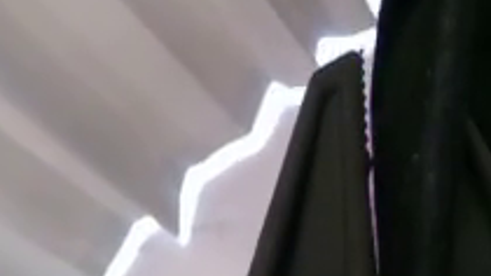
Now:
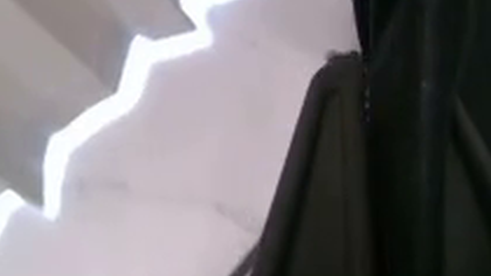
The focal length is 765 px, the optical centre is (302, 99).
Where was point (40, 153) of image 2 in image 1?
[178, 183]
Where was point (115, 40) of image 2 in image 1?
[253, 86]
